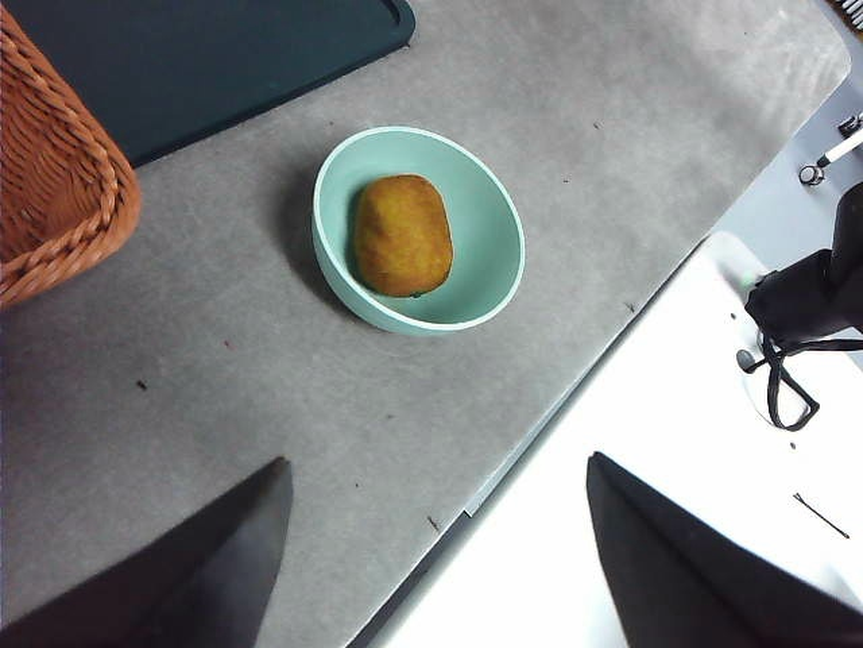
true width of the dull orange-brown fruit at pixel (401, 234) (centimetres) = 5
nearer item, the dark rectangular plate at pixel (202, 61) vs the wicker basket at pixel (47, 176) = wicker basket
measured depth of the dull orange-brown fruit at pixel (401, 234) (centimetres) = 32
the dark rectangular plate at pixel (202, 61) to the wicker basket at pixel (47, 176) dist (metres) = 0.13
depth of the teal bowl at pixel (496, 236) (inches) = 14
